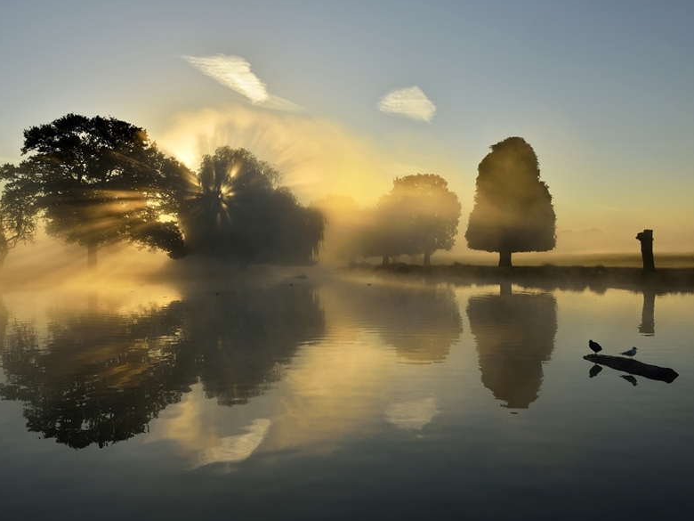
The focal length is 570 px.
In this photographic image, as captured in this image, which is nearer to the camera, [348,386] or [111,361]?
[348,386]

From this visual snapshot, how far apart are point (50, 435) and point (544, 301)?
90.4 feet

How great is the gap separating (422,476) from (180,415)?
4.33 metres

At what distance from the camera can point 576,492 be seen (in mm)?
6224

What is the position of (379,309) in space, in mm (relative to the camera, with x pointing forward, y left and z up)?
(27699, -1550, -2361)

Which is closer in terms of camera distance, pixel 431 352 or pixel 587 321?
pixel 431 352

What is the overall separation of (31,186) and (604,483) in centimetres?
5609

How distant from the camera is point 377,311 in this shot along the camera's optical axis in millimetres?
26832

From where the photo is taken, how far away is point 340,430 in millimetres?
8334

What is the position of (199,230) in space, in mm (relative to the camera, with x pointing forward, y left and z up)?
(62584, 16303, 3344)

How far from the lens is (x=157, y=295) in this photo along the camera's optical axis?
4224 cm

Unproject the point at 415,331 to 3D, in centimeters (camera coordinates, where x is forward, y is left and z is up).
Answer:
(1916, -228, -237)

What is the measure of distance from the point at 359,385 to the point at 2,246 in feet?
238

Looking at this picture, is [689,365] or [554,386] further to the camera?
[689,365]

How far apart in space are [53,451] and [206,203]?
58998 millimetres

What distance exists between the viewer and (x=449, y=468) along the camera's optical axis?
6768mm

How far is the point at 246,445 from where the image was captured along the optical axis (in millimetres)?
7594

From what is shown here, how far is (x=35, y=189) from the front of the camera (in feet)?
169

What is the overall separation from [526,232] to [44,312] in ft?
158

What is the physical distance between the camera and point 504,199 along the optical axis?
204 feet

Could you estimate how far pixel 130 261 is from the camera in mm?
75755

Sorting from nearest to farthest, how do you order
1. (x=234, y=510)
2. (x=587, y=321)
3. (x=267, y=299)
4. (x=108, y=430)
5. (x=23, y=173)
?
(x=234, y=510)
(x=108, y=430)
(x=587, y=321)
(x=267, y=299)
(x=23, y=173)

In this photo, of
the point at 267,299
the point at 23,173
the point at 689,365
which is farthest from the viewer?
the point at 23,173
